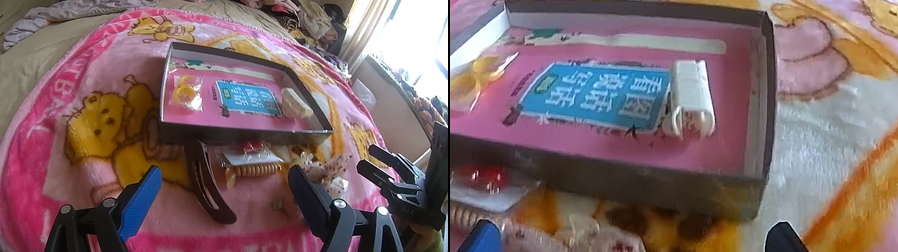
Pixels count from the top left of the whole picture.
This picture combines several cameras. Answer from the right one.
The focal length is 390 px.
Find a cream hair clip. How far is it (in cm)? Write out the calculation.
Position in the image: (691, 96)
Edges: (669, 99), (711, 99)
Apparent size = 711 − 669 = 42 px
Physical size ≈ 2.8 cm
Depth = focal length × physical size ÷ apparent size = 390 × 2.8 ÷ 42 = 26.0 cm
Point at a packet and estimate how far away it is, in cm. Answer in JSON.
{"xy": [482, 178], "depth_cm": 24.1}
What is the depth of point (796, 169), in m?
0.25
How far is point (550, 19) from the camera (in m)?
0.43
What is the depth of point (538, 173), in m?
0.24
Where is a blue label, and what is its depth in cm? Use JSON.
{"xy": [599, 93], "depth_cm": 32.5}
